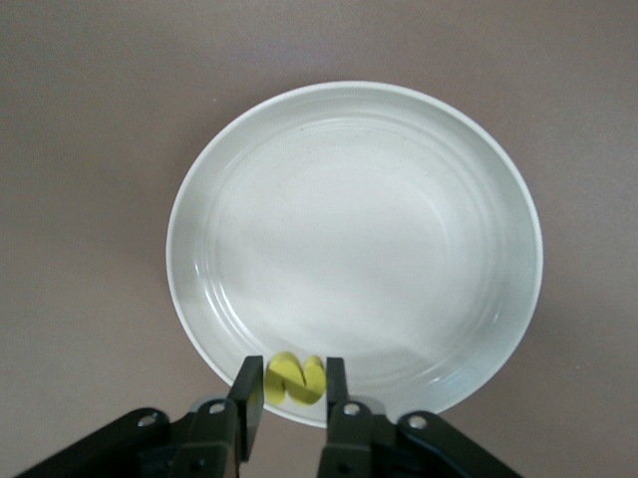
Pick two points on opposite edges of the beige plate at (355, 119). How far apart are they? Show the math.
True size: about 19.5 cm
Edges: (174, 204), (541, 285)
Size in pixels = sqrt((541 - 174)^2 + (285 - 204)^2) = 376 px
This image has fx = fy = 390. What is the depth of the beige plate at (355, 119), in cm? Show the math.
Depth = focal length * true size / size in pixels = 390 * 19.5 / 376 = 20.2 cm
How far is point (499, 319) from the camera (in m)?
0.215
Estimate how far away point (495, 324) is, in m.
0.216
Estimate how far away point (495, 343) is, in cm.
21.6
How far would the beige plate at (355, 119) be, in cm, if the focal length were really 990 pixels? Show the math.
Depth = focal length * true size / size in pixels = 990 * 19.5 / 376 = 51.3 cm
